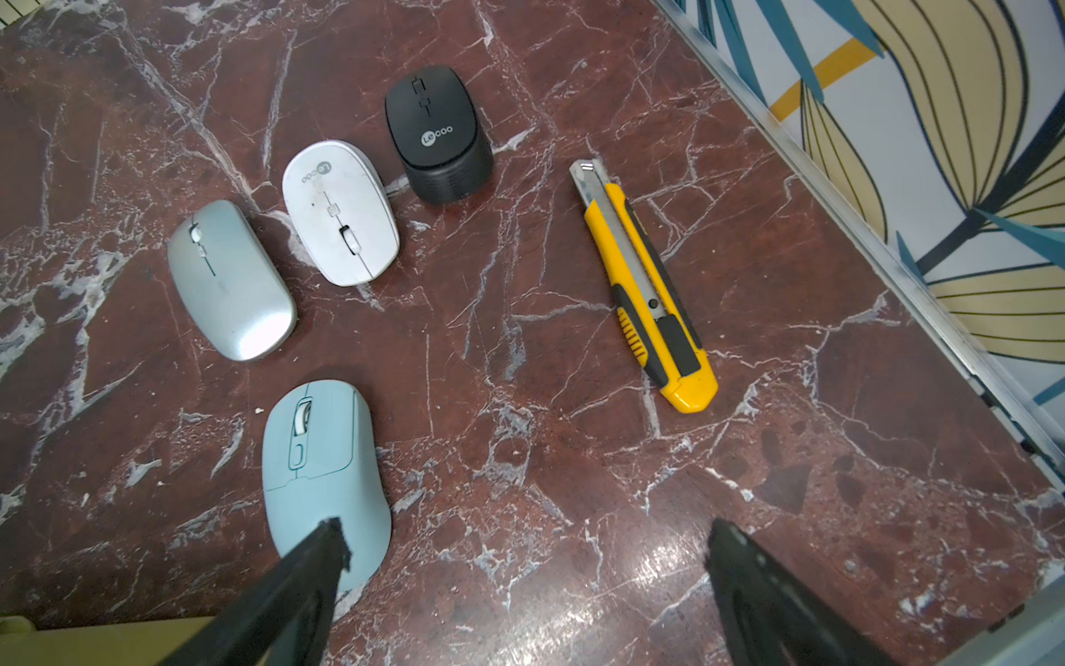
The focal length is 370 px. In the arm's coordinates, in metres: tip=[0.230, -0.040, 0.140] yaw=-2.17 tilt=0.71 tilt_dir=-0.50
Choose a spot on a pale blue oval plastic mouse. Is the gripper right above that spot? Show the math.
Pale blue oval plastic mouse: pixel (319, 459)
Spot straight below the gripper: (544, 478)
Gap right in the picture ~ -0.118 m
Gap up in the picture ~ 0.010 m
Picture right, in the arm's axes = (cos(yaw), sin(yaw)) = (cos(-2.17), sin(-2.17)) = (-0.564, -0.826)
Picture up, in the arm's axes = (-sin(yaw), cos(yaw)) = (0.826, -0.564)
Move = gap right * picture right + gap up * picture up = -0.118 * (-0.564, -0.826) + 0.010 * (0.826, -0.564) = (0.075, 0.092) m
Target = tip + move = (0.230, -0.040) + (0.075, 0.092) = (0.305, 0.052) m
Length of the move = sqrt(0.075**2 + 0.092**2) = 0.119 m
Lined up (within 0.02 m)? 0.119 >= 0.02, so no
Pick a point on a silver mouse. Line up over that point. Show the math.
Silver mouse: pixel (238, 301)
Spot straight below the gripper: (544, 478)
Gap right in the picture ~ -0.189 m
Gap up in the picture ~ 0.096 m
Picture right, in the arm's axes = (cos(yaw), sin(yaw)) = (cos(-2.17), sin(-2.17)) = (-0.564, -0.826)
Picture up, in the arm's axes = (-sin(yaw), cos(yaw)) = (0.826, -0.564)
Move = gap right * picture right + gap up * picture up = -0.189 * (-0.564, -0.826) + 0.096 * (0.826, -0.564) = (0.186, 0.102) m
Target = tip + move = (0.230, -0.040) + (0.186, 0.102) = (0.416, 0.062) m
Length of the move = sqrt(0.186**2 + 0.102**2) = 0.212 m
Already lined up (within 0.02 m)? 0.212 >= 0.02, so no
